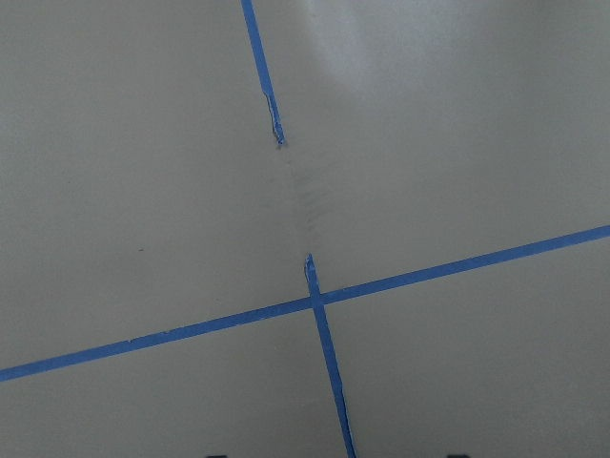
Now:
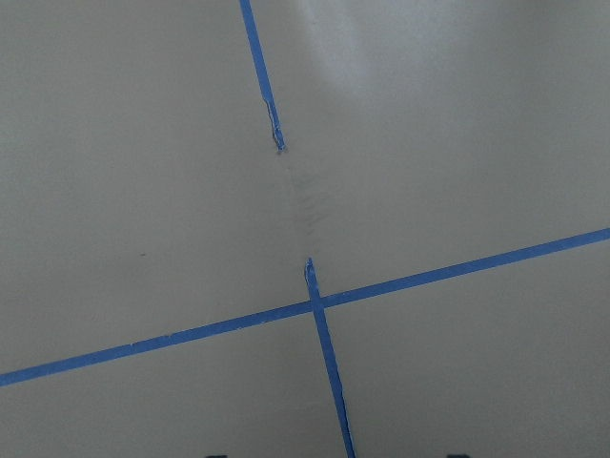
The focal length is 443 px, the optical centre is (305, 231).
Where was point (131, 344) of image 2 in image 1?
[129, 341]
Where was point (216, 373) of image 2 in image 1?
[215, 370]
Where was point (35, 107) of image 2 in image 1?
[32, 100]
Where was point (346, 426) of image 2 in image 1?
[346, 424]
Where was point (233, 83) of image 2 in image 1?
[233, 76]
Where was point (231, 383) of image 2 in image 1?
[230, 379]
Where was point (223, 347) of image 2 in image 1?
[222, 344]
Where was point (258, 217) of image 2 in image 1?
[258, 212]
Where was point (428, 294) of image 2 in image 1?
[429, 290]
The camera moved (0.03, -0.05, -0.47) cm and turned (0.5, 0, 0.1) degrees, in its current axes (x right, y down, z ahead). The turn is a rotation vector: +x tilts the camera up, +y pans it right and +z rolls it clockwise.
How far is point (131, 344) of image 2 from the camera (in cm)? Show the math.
In image 1: (129, 341)
Lens distortion: small
With the camera's turn undone = (129, 341) rotated by (-0.5, 0, -0.1) degrees = (129, 345)
Disparity in x = 129 - 131 = -2 px, too small to triangulate
Depth by eye ~ 39.5 cm
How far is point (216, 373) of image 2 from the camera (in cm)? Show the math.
In image 1: (215, 370)
Lens distortion: small
With the camera's turn undone = (215, 370) rotated by (-0.5, 0, -0.1) degrees = (215, 374)
Disparity in x = 215 - 216 = -1 px, too small to triangulate
Depth by eye ~ 39.1 cm
